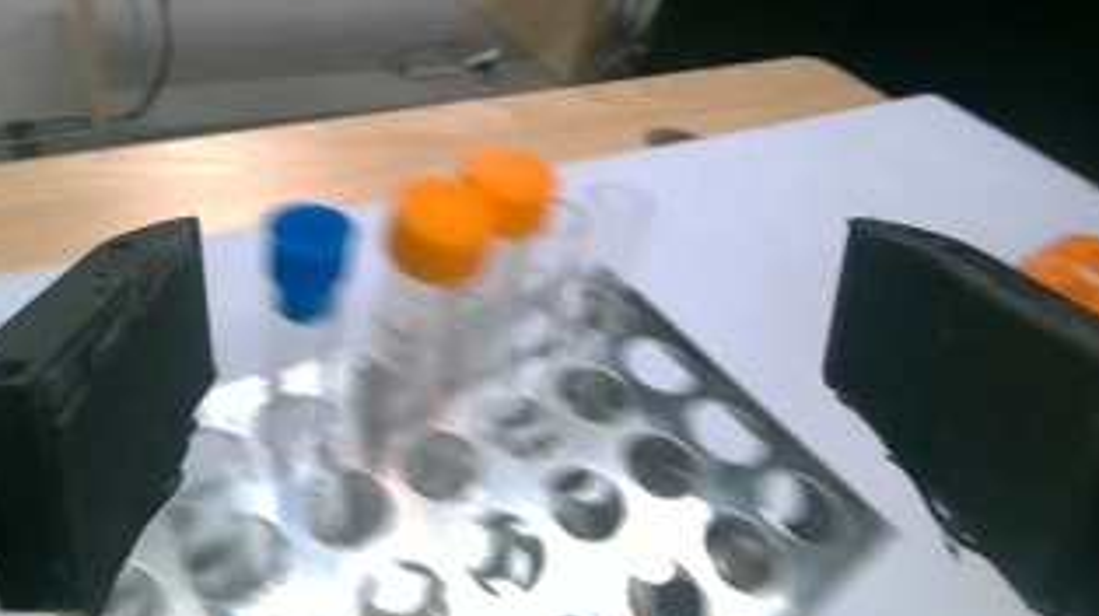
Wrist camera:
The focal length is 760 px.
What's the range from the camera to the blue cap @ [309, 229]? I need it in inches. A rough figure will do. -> 6 inches
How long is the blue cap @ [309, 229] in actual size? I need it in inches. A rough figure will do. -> 1 inch
